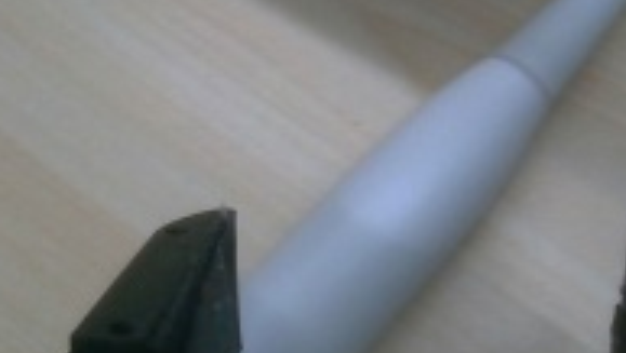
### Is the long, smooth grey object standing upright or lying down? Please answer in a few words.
Lying down

### how far away is the point at (582,157) from the camera in this shot
(in centimetres)
14.5

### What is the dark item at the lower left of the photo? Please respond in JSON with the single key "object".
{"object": "gripper finger"}

### Are the camera and the point at (410,202) separated by more than 30 cm?
No

### Pick the nearer of the point at (115,195) and the point at (196,312).
point at (196,312)

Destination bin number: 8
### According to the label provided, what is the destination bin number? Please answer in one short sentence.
The destination bin number is 8.

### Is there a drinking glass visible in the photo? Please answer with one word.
No

